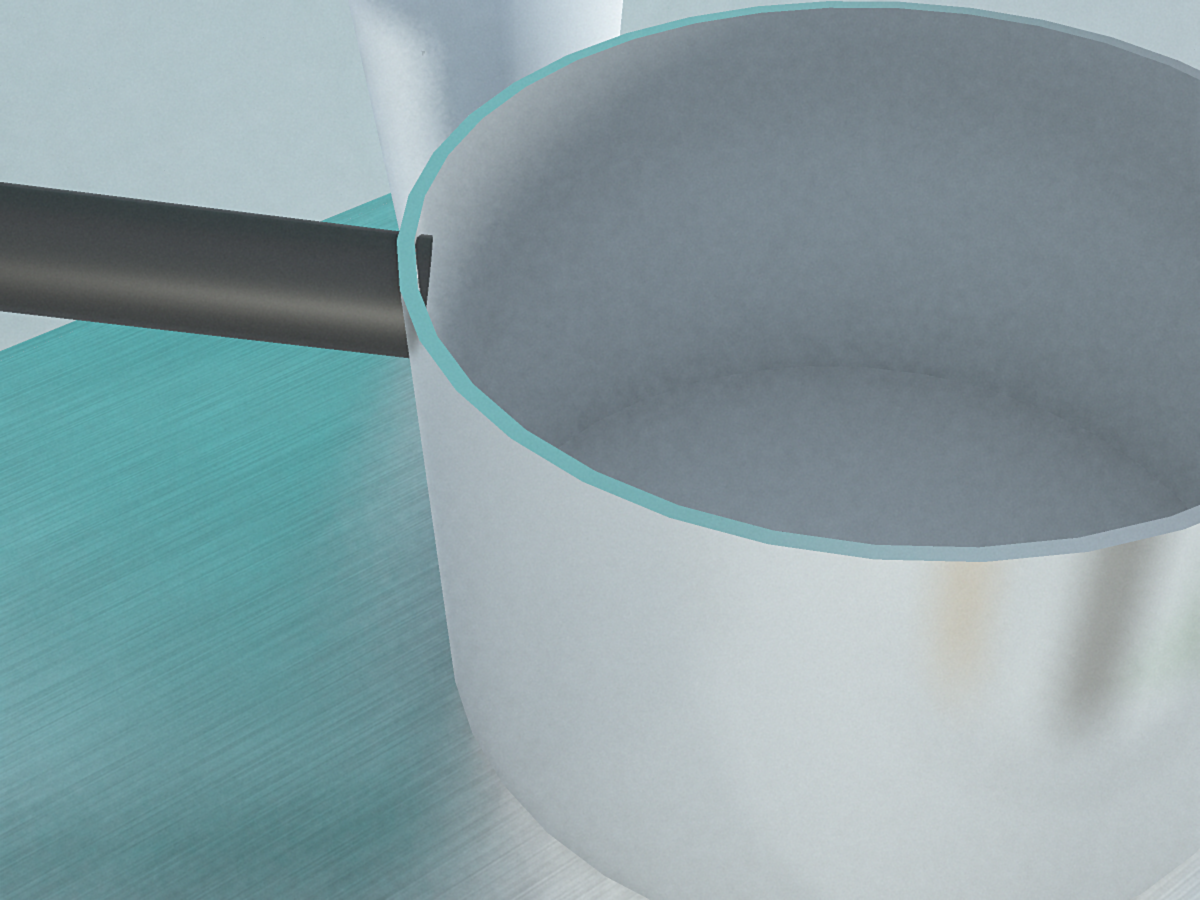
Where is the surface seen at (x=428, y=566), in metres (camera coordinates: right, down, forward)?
(-0.037, 0.025, 0.394)

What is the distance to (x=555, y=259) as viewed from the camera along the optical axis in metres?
0.39

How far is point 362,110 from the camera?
2.91 m

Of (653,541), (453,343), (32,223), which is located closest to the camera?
(653,541)

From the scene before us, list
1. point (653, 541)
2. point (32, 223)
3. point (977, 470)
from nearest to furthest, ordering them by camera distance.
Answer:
point (653, 541) → point (32, 223) → point (977, 470)

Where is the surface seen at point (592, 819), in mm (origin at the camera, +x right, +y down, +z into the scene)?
(-1, 64, 323)

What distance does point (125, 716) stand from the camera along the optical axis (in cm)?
36.3

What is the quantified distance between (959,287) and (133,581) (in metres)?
0.19

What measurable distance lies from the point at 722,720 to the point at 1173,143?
16.2 centimetres

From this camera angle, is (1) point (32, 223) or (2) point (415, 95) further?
(2) point (415, 95)

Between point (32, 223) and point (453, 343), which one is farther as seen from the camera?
point (453, 343)

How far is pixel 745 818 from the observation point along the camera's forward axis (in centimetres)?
30.0

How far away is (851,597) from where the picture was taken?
0.26m

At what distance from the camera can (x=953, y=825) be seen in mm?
293

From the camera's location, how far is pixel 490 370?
380mm

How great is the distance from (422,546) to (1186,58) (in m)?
2.85

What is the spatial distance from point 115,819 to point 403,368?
14.3 cm

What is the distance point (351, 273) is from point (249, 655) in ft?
0.32

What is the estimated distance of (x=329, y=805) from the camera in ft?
1.13

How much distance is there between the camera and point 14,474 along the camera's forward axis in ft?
1.38

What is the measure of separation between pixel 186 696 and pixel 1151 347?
0.21 metres

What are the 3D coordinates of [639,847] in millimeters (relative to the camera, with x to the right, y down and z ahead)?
(7, 68, 319)
